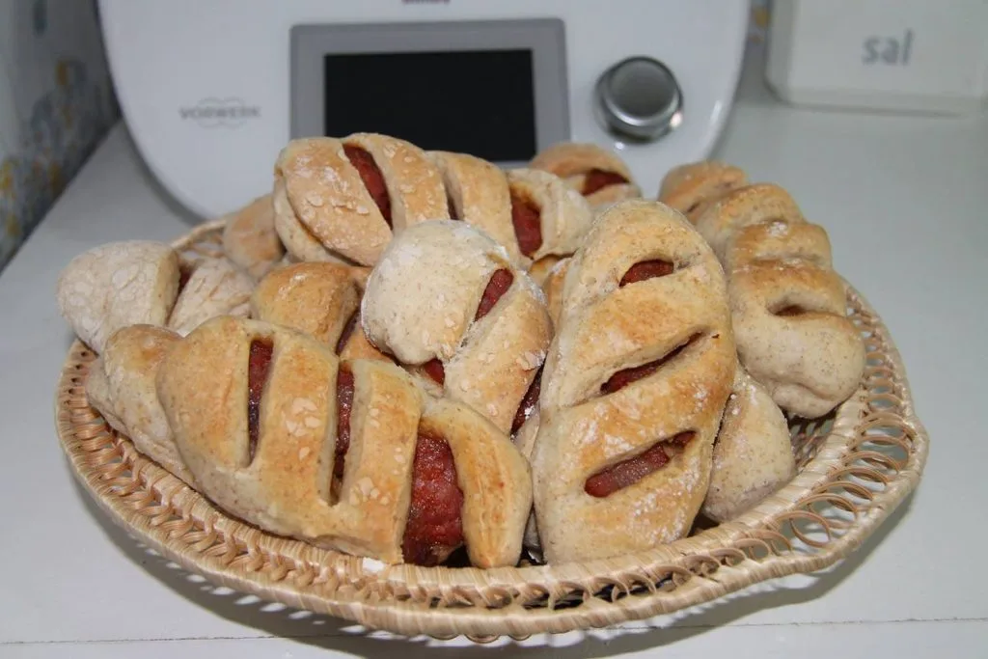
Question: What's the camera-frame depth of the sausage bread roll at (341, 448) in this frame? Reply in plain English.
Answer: I'd say 45.0cm.

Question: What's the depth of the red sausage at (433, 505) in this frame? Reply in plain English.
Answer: I'd say 44.6cm.

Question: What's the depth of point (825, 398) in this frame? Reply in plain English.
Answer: I'd say 49.8cm.

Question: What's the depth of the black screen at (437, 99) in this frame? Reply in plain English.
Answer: I'd say 64.5cm.

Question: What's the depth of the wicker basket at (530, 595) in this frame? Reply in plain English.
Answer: I'd say 41.2cm.

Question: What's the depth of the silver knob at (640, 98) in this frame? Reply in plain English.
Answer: I'd say 65.2cm.

